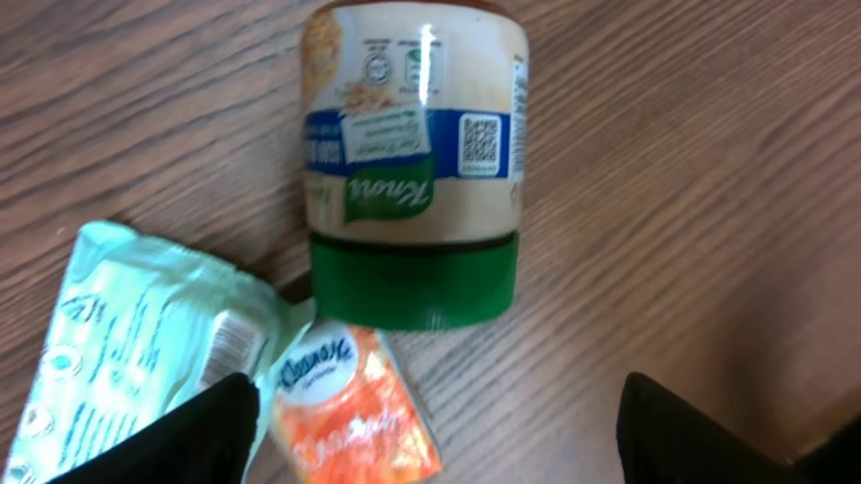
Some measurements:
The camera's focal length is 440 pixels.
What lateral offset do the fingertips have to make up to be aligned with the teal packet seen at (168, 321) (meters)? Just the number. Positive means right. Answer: -0.086
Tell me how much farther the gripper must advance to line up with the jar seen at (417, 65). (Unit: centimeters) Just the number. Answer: 3.9
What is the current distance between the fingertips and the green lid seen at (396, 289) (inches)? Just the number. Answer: 1.1
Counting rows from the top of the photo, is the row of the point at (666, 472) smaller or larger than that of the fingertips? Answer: larger
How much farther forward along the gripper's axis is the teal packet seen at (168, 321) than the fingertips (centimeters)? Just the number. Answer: 4.6
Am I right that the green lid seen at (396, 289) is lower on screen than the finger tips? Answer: no
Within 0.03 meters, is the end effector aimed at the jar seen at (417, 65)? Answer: no
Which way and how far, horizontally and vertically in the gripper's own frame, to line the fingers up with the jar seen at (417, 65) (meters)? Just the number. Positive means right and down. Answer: [-0.003, -0.065]
